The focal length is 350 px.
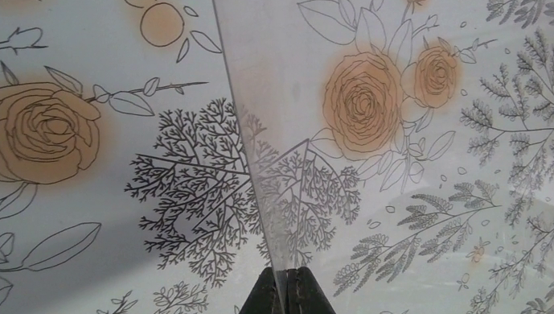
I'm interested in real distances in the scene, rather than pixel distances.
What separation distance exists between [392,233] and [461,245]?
50 millimetres

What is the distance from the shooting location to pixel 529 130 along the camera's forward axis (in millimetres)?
188

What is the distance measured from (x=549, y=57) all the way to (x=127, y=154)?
0.718 ft

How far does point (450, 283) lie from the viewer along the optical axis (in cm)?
17.3

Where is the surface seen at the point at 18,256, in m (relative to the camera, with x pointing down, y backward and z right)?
(0.026, -0.090, -0.067)

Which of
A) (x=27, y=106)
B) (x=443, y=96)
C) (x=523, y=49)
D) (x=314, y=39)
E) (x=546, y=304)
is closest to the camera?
(x=27, y=106)

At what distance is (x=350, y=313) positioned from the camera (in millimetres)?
145

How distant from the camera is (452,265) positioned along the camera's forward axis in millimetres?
172

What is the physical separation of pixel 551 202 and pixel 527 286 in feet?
0.17

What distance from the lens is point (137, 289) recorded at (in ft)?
0.34

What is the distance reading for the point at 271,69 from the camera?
111mm

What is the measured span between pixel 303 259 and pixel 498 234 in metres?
0.12

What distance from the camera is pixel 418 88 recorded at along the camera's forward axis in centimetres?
14.6

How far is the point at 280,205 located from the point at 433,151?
0.08m

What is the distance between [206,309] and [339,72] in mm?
95

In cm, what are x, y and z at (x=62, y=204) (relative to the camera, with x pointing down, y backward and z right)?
(1.3, -9.3, -5.7)

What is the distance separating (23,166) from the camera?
0.288ft

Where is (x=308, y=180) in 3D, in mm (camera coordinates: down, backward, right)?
(9, -127, 11)

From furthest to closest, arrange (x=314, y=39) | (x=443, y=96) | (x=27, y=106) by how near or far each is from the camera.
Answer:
(x=443, y=96)
(x=314, y=39)
(x=27, y=106)

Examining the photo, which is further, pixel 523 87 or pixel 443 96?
pixel 523 87

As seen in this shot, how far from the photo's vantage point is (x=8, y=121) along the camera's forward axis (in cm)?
8.5

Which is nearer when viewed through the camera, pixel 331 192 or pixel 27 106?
pixel 27 106

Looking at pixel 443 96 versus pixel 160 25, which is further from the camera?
pixel 443 96
